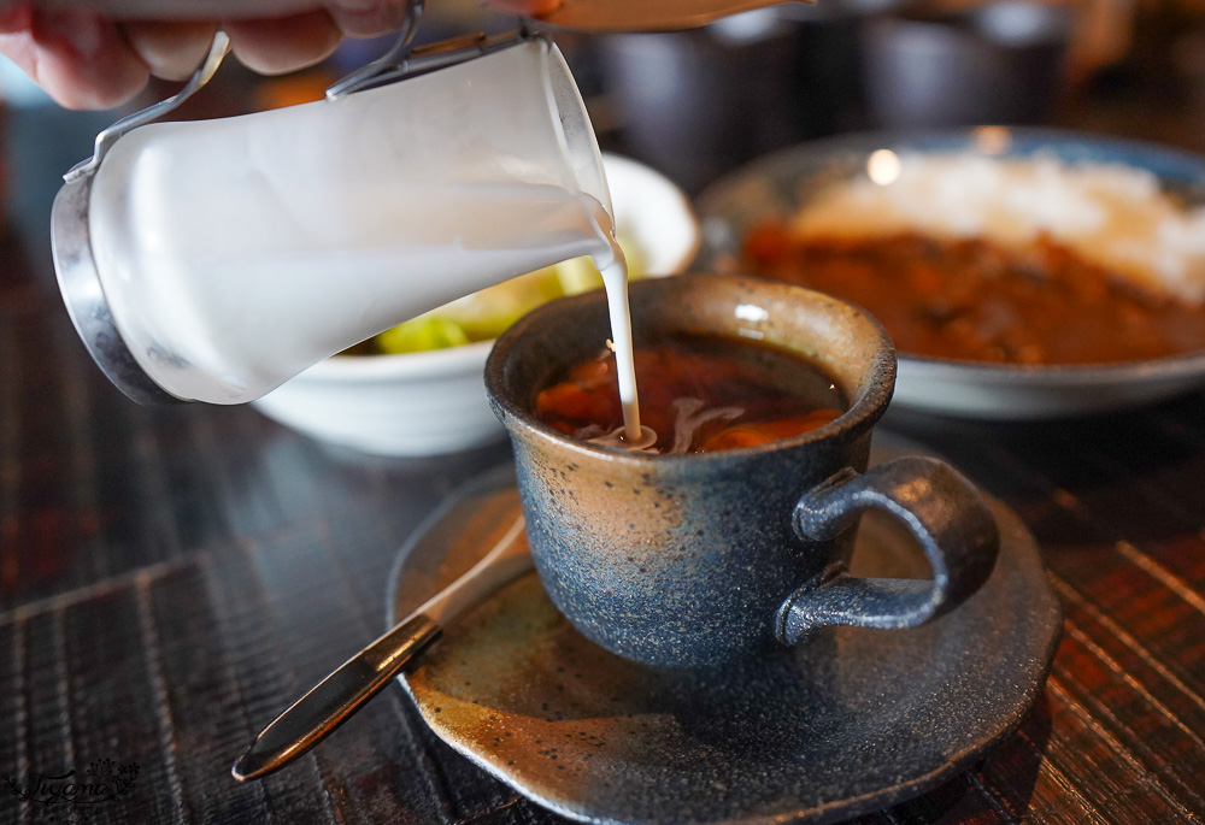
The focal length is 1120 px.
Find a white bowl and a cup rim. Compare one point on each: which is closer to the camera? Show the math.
White bowl: at (456, 375), depth ≈ 30.9 cm
Cup rim: at (828, 431), depth ≈ 20.5 cm
Depths: 20.5 < 30.9
Answer: cup rim
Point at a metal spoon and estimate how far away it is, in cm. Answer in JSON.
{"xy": [380, 661], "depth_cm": 23.3}
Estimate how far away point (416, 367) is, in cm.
30.2
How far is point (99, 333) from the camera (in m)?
0.214
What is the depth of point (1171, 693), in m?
0.244
